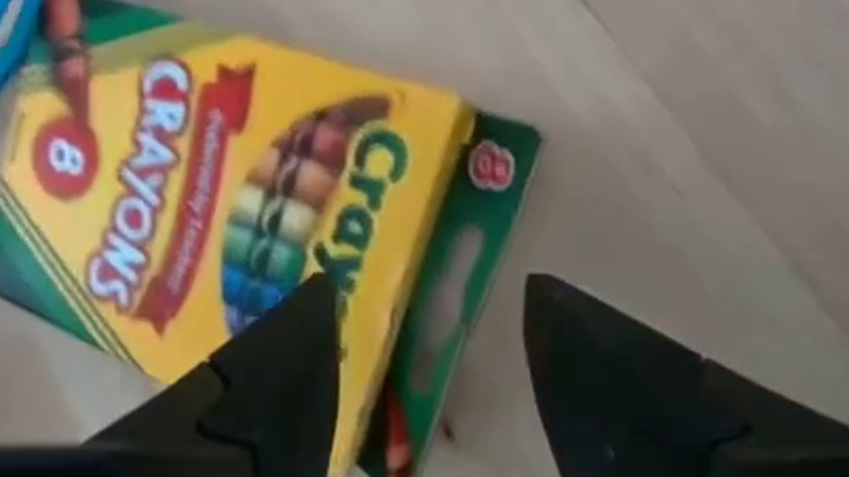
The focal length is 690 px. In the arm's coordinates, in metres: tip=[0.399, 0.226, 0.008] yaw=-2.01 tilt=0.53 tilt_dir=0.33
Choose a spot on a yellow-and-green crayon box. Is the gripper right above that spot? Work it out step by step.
Yellow-and-green crayon box: pixel (212, 212)
Where the gripper would land: (462, 293)
Gap right in the image ≈ -0.046 m
Gap up in the image ≈ 0.014 m
Image right, in the arm's axes = (cos(yaw), sin(yaw)) = (cos(-2.01), sin(-2.01)) = (-0.425, -0.905)
Image up, in the arm's axes = (-sin(yaw), cos(yaw)) = (0.905, -0.425)
Move = gap right · image right + gap up · image up = -0.046 · (-0.425, -0.905) + 0.014 · (0.905, -0.425) = (0.032, 0.036) m
Goal = tip + move = (0.399, 0.226) + (0.032, 0.036) = (0.431, 0.262) m
Distance to move = √(0.032² + 0.036²) = 0.048 m
Lined up (within 0.02 m)? 0.048 ≥ 0.02, so no
